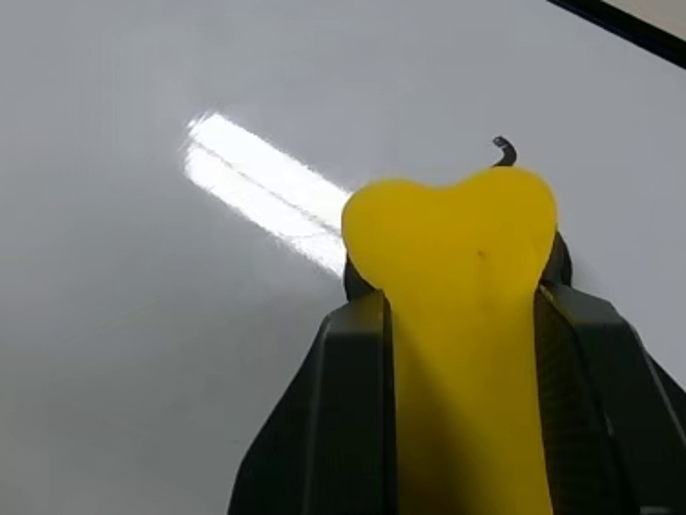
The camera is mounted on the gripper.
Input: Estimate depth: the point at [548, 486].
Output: 9.2 centimeters
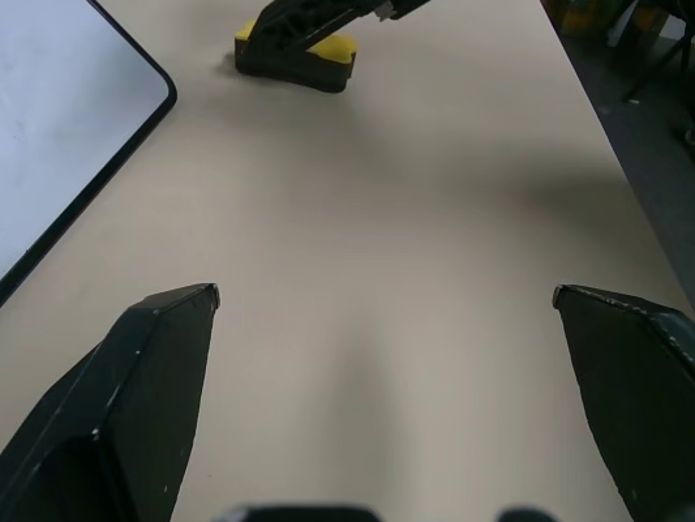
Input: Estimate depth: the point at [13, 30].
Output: 20.7 centimeters
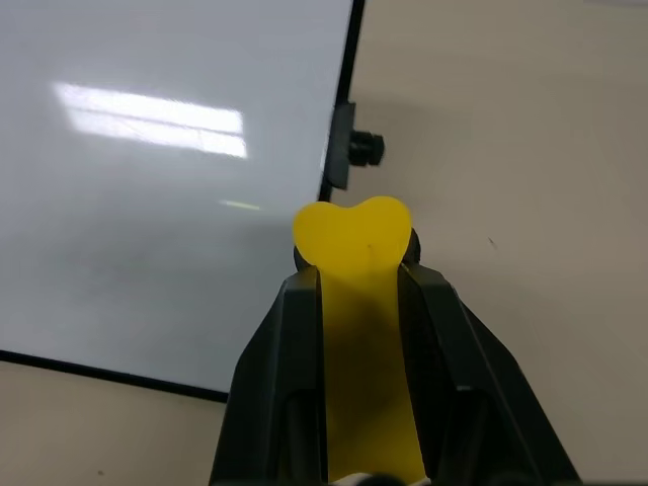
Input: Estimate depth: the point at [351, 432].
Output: 9.0 centimeters
